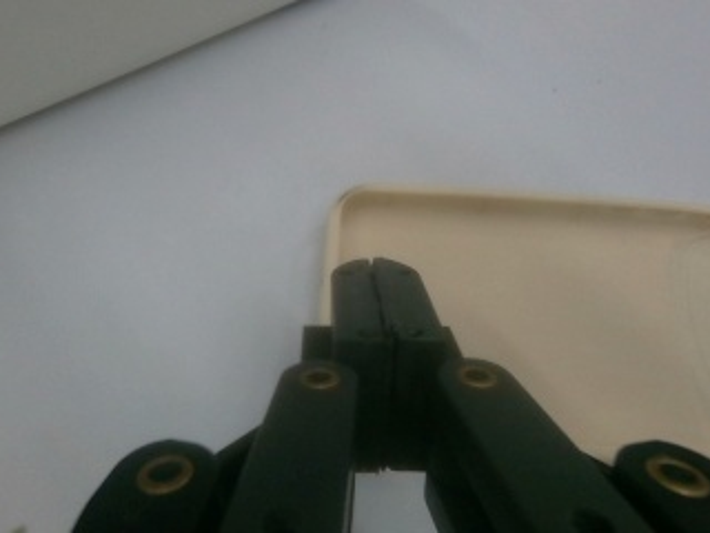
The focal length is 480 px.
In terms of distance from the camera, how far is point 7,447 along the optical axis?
126 millimetres

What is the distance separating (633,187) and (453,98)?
0.247ft

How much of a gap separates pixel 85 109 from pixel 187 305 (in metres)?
0.096

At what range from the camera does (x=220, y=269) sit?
0.155 meters

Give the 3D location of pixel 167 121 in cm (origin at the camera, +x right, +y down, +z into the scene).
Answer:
(-7.3, -5.6, 18.3)

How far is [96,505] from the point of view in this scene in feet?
0.162

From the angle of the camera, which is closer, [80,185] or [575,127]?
[80,185]

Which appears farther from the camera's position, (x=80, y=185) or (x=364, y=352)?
(x=80, y=185)

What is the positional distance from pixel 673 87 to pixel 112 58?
227 millimetres

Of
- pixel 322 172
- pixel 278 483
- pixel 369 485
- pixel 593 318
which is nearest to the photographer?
pixel 278 483

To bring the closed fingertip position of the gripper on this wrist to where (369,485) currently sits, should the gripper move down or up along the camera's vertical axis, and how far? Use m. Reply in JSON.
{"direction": "down", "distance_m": 0.049}

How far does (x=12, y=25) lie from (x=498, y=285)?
0.568ft

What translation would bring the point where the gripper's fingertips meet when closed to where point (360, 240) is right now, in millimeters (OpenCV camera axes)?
(-1, -15, 50)

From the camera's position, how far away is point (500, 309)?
15.5cm

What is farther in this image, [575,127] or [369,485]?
[575,127]

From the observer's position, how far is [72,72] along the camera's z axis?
16.5 cm

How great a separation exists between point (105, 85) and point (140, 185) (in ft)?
0.176

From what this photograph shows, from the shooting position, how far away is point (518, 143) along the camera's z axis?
190mm

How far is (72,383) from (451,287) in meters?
0.118

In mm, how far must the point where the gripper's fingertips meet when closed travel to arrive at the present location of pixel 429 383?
41

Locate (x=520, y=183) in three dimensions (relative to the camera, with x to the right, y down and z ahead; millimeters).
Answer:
(60, -31, 181)

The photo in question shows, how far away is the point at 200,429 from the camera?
13.2 centimetres

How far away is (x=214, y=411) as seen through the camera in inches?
5.30

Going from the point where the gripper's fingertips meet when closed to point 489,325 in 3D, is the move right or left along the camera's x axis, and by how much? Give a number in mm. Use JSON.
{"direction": "right", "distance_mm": 39}

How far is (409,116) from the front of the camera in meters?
0.193

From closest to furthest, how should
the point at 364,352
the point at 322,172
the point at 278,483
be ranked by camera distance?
the point at 278,483
the point at 364,352
the point at 322,172

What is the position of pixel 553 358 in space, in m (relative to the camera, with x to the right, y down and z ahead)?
(0.059, 0.028, 0.148)
